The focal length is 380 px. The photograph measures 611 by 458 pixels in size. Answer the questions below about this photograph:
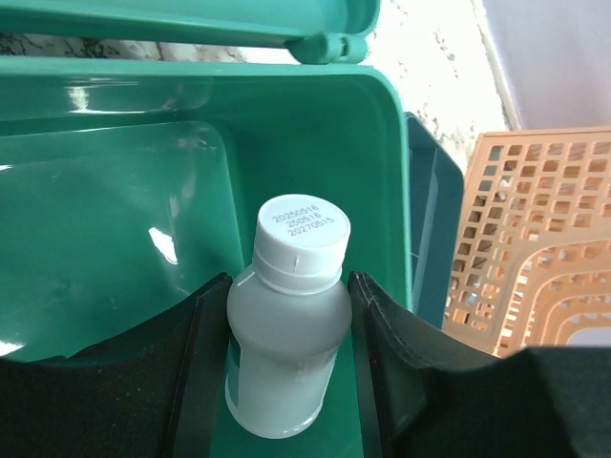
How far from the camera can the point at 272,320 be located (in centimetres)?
11.5

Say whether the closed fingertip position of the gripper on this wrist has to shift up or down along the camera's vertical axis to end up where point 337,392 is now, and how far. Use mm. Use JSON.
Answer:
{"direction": "down", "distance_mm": 61}

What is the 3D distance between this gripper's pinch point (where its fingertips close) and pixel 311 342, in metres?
0.04

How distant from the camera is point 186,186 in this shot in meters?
0.21

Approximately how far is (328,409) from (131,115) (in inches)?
6.84

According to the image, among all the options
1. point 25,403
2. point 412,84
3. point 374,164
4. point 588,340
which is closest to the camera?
point 25,403

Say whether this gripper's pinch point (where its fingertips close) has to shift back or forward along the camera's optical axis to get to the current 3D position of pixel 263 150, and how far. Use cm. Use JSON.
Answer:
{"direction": "forward", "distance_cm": 5.4}

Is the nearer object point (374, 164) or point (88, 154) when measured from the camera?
point (374, 164)

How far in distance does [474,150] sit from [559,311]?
28.5cm

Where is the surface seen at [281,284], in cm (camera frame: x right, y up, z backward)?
(-0.8, -1.5, -11.3)

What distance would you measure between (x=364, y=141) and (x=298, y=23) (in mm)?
54

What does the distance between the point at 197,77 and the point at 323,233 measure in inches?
2.08

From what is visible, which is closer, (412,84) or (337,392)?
(337,392)

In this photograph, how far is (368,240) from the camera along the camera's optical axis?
169mm

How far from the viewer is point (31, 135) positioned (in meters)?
0.16

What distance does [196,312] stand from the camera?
10.0cm

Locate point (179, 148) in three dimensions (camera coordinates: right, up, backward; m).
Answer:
(-0.072, 0.048, -0.207)

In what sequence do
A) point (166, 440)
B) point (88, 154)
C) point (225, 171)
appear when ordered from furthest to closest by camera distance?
point (225, 171)
point (88, 154)
point (166, 440)

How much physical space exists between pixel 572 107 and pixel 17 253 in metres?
0.63

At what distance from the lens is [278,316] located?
115 millimetres

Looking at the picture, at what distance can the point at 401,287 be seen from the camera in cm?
16.4

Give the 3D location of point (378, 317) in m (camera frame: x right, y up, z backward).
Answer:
(0.018, -0.021, -0.095)

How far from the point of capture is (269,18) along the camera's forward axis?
0.360 ft

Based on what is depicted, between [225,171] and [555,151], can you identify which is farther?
[555,151]

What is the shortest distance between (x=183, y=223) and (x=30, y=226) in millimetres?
72

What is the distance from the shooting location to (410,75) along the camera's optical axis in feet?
1.16

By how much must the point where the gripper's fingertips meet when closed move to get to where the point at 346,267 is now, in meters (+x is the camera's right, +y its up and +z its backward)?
(0.025, 0.002, -0.035)
